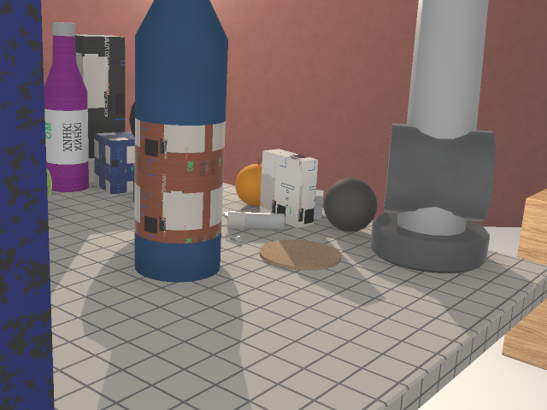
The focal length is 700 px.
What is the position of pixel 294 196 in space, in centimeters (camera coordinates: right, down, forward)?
(2.6, -1.1, 87.4)

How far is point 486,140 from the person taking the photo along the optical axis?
74.4 cm

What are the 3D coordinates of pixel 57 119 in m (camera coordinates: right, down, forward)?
(-0.295, -0.118, 0.957)

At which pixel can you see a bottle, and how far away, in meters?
[66,115], 0.957 meters

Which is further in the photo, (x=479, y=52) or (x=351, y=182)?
(x=351, y=182)

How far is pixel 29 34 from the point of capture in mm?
205

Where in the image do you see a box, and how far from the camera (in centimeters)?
(289, 186), 87.9 centimeters

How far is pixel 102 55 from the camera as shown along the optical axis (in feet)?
3.298

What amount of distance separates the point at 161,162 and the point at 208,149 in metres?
0.047

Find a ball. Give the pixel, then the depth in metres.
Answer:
(350, 205), 0.840 metres

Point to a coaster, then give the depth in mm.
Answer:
(300,254), 771 mm

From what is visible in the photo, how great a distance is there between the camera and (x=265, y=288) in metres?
0.683

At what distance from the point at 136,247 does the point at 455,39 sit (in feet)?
1.322

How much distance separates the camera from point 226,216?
90.8 cm

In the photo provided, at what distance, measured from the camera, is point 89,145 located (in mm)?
1026

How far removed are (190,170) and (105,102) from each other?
42.2 cm

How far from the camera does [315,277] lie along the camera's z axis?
2.359 ft

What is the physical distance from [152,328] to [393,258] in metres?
0.297

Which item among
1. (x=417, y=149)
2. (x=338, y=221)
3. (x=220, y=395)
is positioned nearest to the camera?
(x=220, y=395)

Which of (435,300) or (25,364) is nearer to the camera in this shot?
(25,364)

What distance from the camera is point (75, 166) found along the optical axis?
3.218 ft
